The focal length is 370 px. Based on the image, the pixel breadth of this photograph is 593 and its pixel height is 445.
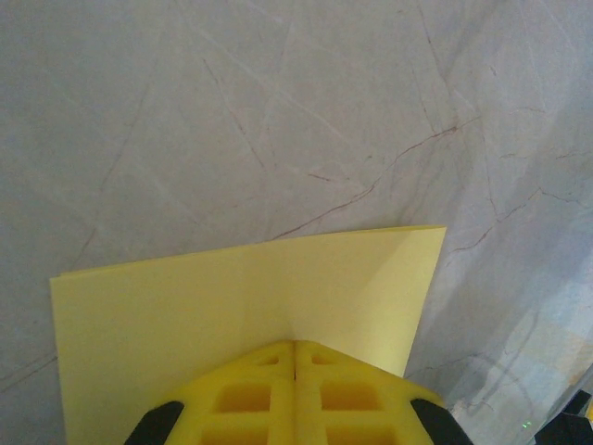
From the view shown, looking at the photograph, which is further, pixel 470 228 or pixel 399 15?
pixel 470 228

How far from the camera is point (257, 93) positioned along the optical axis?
0.219 ft

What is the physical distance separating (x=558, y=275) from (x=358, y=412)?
0.221 metres

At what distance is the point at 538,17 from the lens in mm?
117

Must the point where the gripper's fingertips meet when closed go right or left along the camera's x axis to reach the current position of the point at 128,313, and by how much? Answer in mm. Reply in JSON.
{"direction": "left", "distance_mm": 30}

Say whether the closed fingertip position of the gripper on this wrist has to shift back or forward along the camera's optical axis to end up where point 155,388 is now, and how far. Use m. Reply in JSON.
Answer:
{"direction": "back", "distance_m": 0.020}

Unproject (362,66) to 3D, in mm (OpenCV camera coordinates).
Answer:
(16, -35, 80)

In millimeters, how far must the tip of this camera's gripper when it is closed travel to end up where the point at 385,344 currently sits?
42

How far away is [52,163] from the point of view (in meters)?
0.051

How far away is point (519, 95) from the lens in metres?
0.125

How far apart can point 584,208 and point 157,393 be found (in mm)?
245

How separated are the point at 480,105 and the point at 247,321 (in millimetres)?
96

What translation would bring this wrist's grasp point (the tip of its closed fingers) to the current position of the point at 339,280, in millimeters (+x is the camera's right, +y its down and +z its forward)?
(12, -20, 4)

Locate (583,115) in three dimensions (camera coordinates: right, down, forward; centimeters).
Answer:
(13.5, -5.0, 16.6)

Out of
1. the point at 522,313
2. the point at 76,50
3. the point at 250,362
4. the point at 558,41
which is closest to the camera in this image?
the point at 76,50

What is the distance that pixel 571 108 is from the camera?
0.156m

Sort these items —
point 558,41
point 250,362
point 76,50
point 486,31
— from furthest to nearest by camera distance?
point 558,41 > point 486,31 > point 250,362 > point 76,50

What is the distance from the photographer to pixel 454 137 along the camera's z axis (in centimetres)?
10.9

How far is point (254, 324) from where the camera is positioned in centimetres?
8.3

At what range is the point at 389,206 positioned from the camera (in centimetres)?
10.0

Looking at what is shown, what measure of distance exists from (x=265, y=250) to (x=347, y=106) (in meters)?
0.037

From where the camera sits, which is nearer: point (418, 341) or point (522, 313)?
point (418, 341)

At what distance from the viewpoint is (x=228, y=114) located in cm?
6.5

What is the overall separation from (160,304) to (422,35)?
85mm

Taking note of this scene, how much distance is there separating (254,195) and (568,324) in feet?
1.020

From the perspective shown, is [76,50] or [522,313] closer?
[76,50]

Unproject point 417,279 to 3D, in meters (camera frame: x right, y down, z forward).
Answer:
(0.042, 0.018, 0.120)
